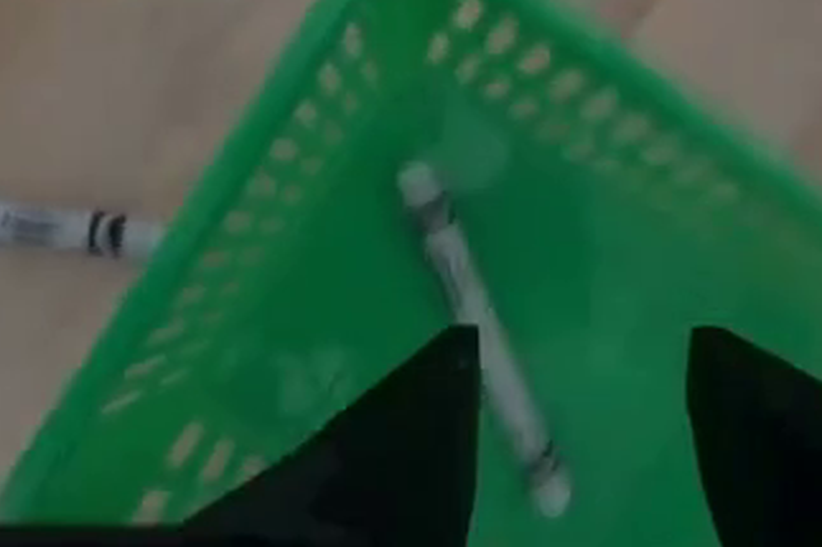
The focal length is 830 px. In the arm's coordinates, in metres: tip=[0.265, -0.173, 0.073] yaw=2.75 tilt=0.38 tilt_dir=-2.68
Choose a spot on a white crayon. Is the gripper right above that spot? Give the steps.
White crayon: at (426, 199)
Going straight down, the gripper lands at: (479, 292)
Error right in the image ≈ -0.012 m
Error up in the image ≈ 0.020 m
Image right, in the arm's axes = (cos(yaw), sin(yaw)) = (cos(2.75), sin(2.75)) = (-0.924, 0.382)
Image up, in the arm's axes = (-sin(yaw), cos(yaw)) = (-0.382, -0.924)
Move = error right · image right + error up · image up = -0.012 · (-0.924, 0.382) + 0.020 · (-0.382, -0.924) = (0.003, -0.023) m
Goal = tip + move = (0.265, -0.173) + (0.003, -0.023) = (0.268, -0.196) m
Distance to move = √(0.003² + (-0.023)²) = 0.023 m
Lined up (within 0.02 m)? 0.023 ≥ 0.02, so no
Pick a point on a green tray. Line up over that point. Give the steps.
Green tray: at (647, 230)
Going straight down, the gripper lands at: (479, 292)
Error right in the image ≈ 0.040 m
Error up in the image ≈ 0.013 m
Image right, in the arm's axes = (cos(yaw), sin(yaw)) = (cos(2.75), sin(2.75)) = (-0.924, 0.382)
Image up, in the arm's axes = (-sin(yaw), cos(yaw)) = (-0.382, -0.924)
Move = error right · image right + error up · image up = 0.040 · (-0.924, 0.382) + 0.013 · (-0.382, -0.924) = (-0.042, 0.003) m
Goal = tip + move = (0.265, -0.173) + (-0.042, 0.003) = (0.223, -0.170) m
Distance to move = √((-0.042)² + 0.003²) = 0.042 m
Already lined up (within 0.02 m)? 0.042 ≥ 0.02, so no
